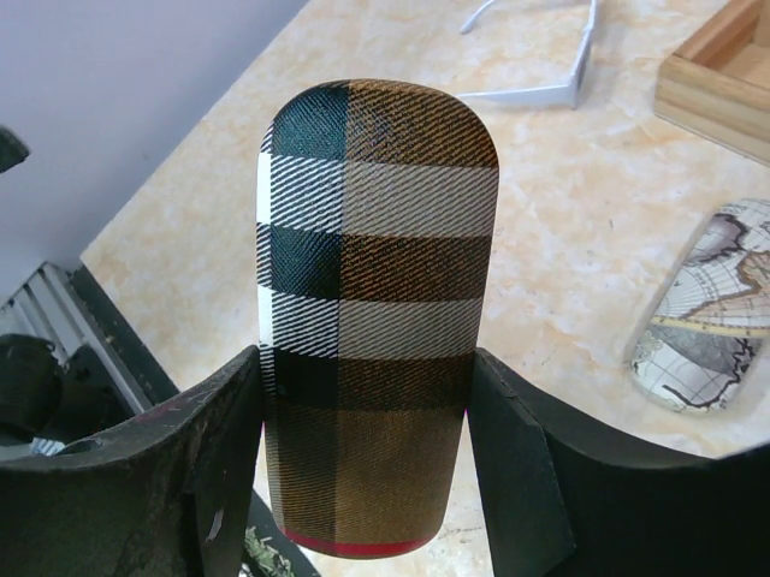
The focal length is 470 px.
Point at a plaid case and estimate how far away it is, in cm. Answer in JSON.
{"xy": [378, 174], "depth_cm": 10.7}
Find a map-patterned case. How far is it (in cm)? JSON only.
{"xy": [699, 345], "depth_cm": 29.0}
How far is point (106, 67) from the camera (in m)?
0.627
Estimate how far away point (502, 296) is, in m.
0.394
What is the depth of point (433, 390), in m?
0.125
